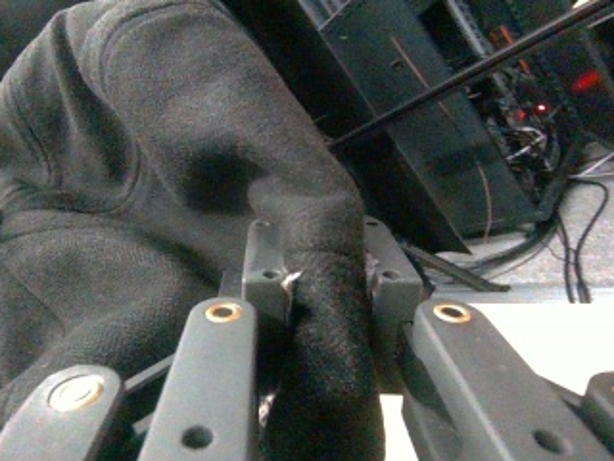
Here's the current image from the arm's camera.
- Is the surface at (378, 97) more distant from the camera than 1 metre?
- yes
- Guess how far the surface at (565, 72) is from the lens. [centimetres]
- 172.1 centimetres
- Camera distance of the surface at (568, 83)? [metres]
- 1.752 metres
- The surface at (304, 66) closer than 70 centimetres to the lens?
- no
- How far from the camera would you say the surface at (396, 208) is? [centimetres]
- 195.9 centimetres
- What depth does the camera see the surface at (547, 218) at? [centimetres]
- 181.5 centimetres
